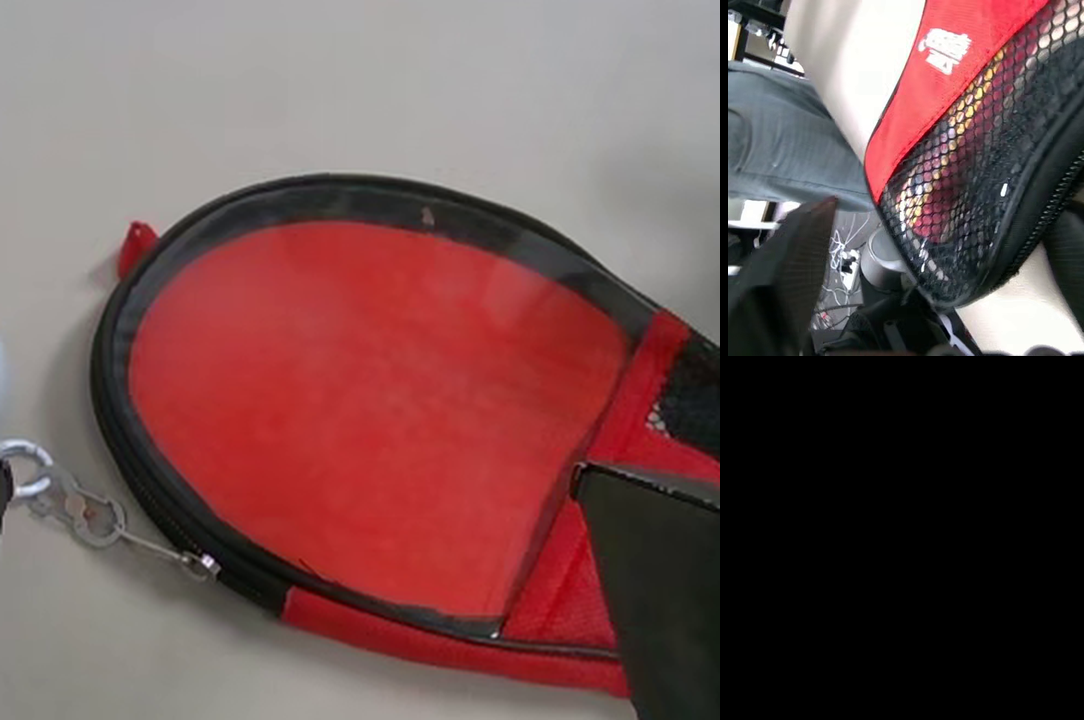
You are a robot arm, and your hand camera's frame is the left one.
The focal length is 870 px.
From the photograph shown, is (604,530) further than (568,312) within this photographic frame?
No

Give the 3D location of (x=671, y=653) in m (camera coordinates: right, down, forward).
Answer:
(0.029, 0.028, 0.085)

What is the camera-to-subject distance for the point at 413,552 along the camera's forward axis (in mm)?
212

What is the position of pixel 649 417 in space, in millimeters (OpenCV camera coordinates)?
(77, 16, 247)

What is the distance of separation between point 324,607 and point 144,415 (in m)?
0.068

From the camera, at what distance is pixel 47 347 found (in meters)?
0.248

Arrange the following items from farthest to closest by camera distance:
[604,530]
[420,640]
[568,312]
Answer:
[568,312]
[420,640]
[604,530]

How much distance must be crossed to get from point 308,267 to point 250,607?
4.35 inches

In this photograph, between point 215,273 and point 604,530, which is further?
point 215,273

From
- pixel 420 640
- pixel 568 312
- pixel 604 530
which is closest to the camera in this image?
pixel 604 530

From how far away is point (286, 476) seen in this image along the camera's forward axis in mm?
219

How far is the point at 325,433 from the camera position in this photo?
0.761ft

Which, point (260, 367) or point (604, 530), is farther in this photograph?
point (260, 367)

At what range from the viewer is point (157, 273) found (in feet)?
0.825

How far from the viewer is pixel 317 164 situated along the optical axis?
1.091 ft

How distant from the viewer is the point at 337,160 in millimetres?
336

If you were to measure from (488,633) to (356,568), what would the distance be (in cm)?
3.3

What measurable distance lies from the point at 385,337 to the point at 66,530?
108mm

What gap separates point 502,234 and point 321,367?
0.276 ft

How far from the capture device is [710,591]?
0.080m

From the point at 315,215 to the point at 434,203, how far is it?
4.1 cm

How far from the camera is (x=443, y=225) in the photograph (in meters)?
0.291

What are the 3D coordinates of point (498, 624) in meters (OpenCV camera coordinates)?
(0.032, 0.062, 0.204)
